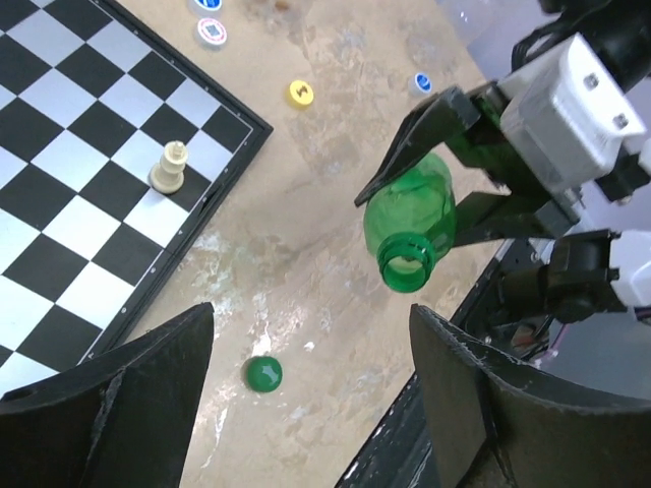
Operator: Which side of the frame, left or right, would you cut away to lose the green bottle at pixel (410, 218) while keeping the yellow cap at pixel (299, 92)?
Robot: Right
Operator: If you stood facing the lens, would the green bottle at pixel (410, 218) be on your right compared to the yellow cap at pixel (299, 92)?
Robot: No
